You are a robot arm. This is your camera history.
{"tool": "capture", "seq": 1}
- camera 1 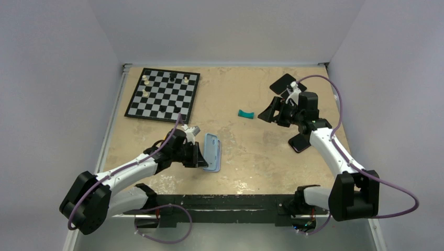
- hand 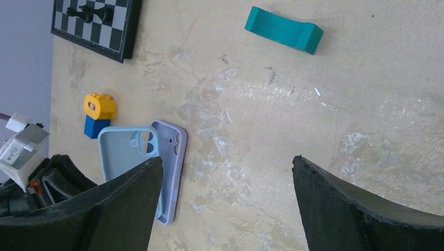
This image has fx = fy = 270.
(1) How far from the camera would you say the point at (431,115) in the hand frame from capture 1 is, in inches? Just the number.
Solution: 8.1
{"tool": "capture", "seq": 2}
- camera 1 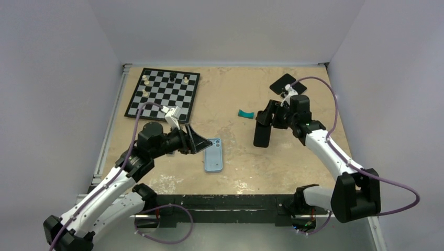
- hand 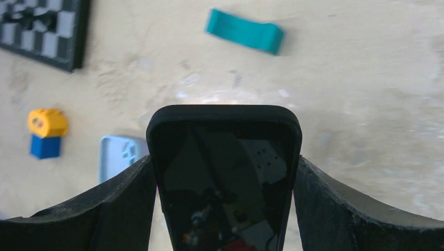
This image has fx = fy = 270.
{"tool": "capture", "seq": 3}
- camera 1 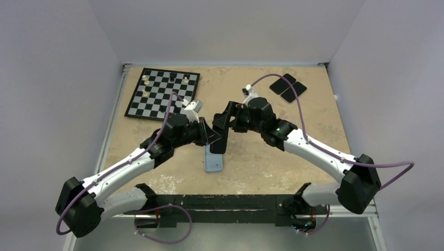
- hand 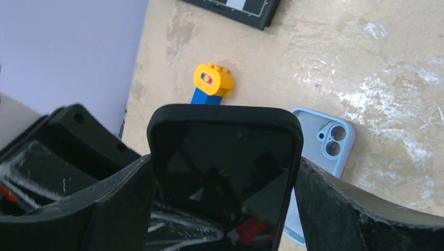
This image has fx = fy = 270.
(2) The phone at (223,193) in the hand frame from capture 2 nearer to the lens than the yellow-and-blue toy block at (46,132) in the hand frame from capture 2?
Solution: yes
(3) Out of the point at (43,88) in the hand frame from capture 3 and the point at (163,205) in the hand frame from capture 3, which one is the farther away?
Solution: point at (43,88) in the hand frame from capture 3
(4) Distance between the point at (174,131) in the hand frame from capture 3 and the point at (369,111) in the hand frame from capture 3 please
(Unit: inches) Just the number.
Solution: 9.3
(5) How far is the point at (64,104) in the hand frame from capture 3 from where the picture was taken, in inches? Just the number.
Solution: 24.3
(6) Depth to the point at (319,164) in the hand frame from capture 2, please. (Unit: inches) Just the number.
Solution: 9.6
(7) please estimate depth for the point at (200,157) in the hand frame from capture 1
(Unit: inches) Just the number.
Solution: 14.4
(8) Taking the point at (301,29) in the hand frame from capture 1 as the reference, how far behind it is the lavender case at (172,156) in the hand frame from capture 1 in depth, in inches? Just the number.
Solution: 5.3
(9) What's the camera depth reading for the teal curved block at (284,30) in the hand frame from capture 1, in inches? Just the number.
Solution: 10.8
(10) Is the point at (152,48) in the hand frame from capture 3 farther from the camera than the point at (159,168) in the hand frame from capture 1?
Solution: yes
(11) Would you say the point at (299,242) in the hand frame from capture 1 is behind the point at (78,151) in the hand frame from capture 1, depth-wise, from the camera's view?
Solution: no
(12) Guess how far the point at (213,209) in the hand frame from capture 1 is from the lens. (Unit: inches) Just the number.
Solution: 13.9
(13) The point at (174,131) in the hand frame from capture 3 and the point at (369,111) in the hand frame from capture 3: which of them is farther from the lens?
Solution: point at (369,111) in the hand frame from capture 3
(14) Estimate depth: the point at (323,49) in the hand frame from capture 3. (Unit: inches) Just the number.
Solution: 12.4
